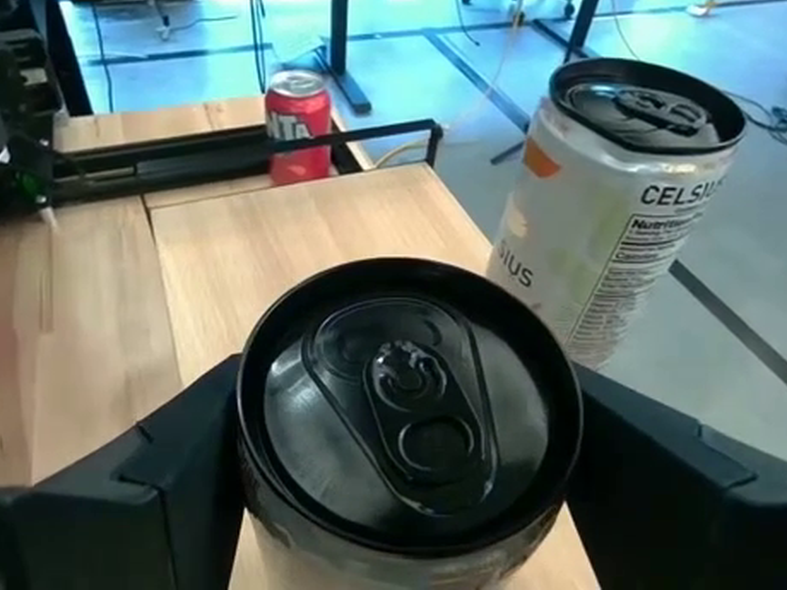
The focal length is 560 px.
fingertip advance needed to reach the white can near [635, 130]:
6.0 cm.
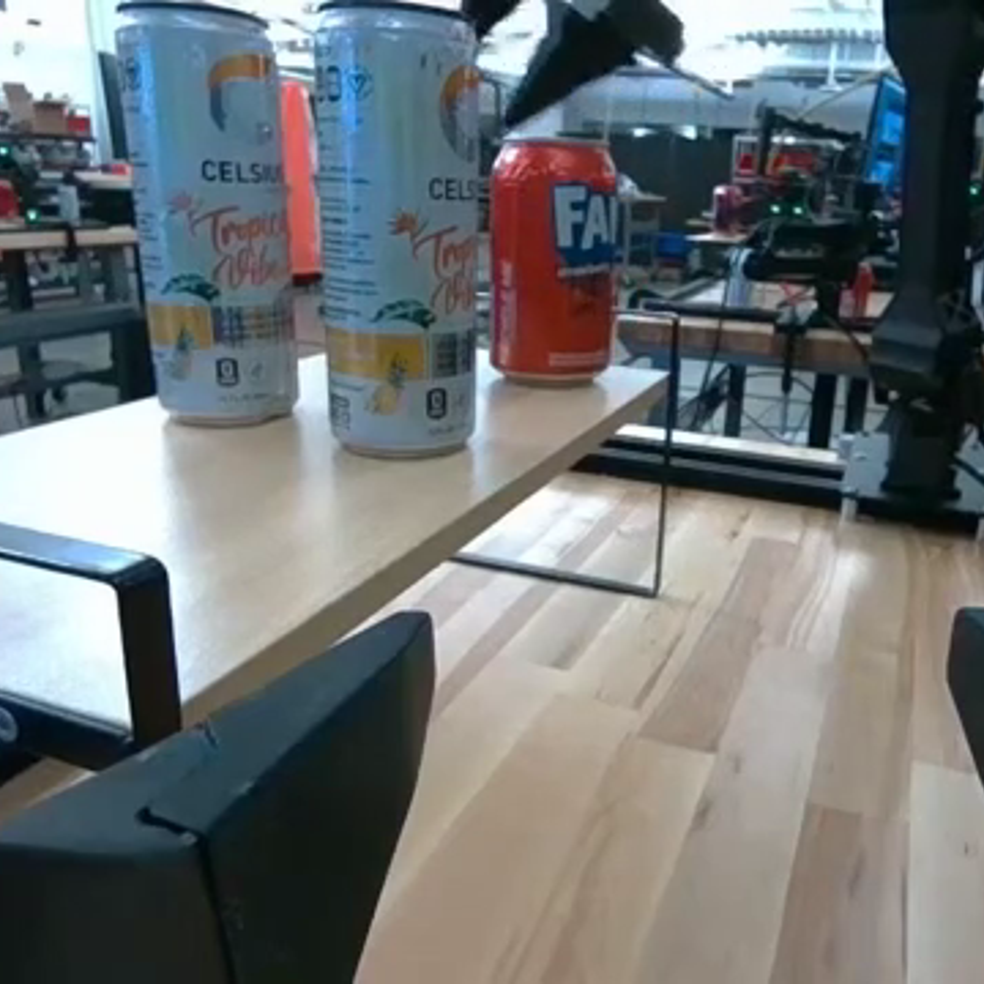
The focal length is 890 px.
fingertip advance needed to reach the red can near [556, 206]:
36.1 cm.
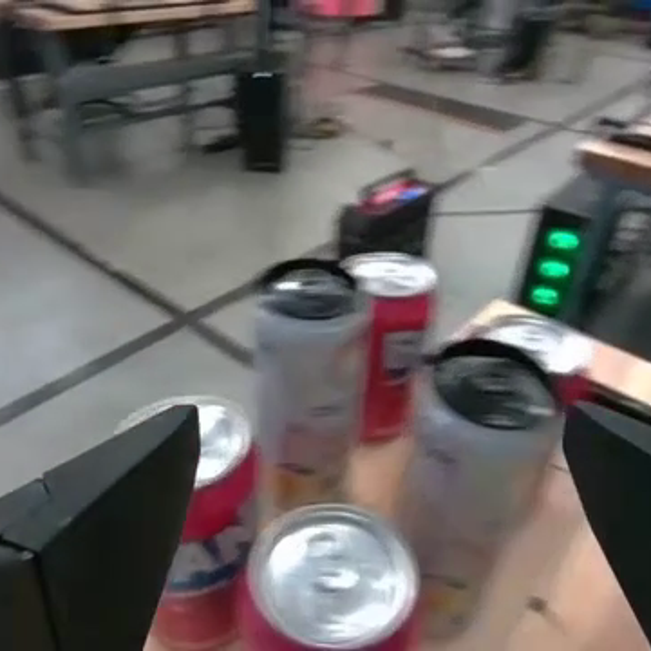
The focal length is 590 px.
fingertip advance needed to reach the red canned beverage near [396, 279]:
25.4 cm.
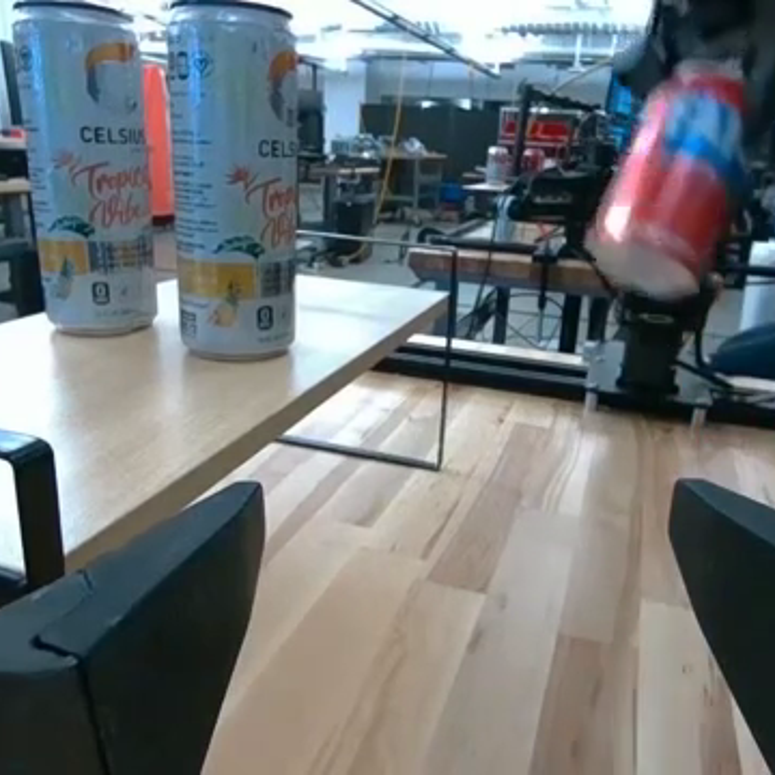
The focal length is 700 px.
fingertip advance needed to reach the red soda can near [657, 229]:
29.7 cm.
